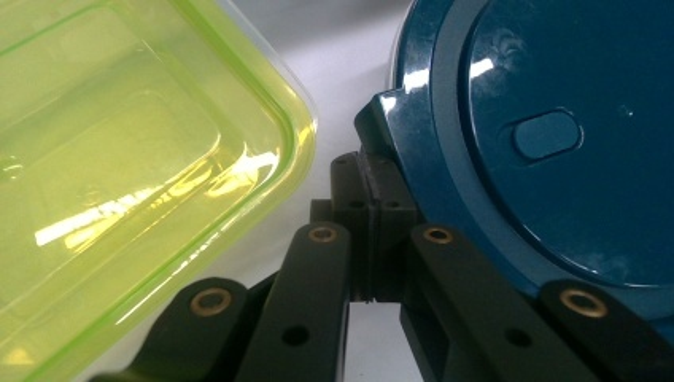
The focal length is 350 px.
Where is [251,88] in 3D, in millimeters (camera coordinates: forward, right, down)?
(156, -39, -47)

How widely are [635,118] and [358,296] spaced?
0.10 meters

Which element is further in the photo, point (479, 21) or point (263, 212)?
point (263, 212)

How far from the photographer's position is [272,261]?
0.475ft

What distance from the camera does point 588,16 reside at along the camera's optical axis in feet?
0.37

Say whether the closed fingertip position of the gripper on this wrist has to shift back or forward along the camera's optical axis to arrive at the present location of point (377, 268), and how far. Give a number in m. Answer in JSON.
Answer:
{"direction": "back", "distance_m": 0.025}

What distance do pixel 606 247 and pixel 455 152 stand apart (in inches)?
2.07

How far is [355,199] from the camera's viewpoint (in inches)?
3.30

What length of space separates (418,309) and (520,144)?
5.7 centimetres

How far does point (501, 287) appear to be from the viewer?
0.06m

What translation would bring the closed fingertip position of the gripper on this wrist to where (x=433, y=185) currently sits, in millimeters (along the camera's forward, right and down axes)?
(-22, 19, 3)

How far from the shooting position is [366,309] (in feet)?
0.49

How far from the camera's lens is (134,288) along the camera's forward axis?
13.2 cm

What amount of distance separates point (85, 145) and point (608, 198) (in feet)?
0.61

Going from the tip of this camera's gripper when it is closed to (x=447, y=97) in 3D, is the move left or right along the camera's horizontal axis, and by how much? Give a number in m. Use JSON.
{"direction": "right", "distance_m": 0.027}

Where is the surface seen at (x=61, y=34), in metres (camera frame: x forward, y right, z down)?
(0.144, -0.116, -0.066)

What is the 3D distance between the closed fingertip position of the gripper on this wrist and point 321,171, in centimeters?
5.0

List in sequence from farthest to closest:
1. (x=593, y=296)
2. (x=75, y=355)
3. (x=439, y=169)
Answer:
(x=75, y=355) > (x=439, y=169) > (x=593, y=296)

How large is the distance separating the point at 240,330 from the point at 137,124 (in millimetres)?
121

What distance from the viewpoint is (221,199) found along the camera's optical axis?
0.14m

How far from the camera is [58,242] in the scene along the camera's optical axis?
12.9 centimetres

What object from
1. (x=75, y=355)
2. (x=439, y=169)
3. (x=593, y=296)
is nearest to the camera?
(x=593, y=296)

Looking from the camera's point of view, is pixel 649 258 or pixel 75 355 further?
pixel 75 355

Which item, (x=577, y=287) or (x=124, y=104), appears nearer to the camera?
(x=577, y=287)

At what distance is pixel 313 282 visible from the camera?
0.205 ft

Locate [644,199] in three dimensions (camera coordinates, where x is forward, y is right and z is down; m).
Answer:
(0.104, 0.093, 0.003)

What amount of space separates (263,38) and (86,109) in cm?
8.1
